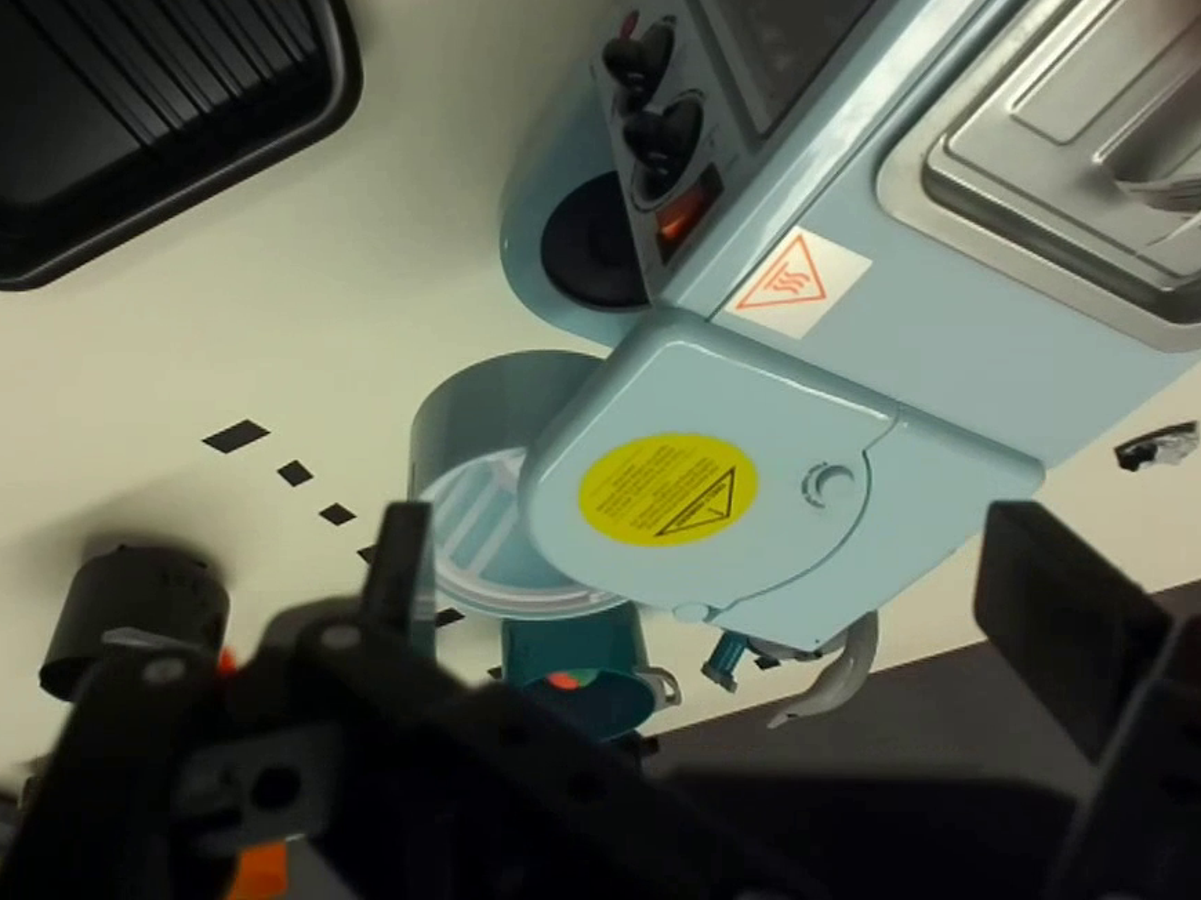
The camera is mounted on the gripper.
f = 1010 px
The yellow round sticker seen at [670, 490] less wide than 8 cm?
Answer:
Yes.
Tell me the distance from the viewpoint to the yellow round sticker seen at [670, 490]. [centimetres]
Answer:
Roughly 37 cm.
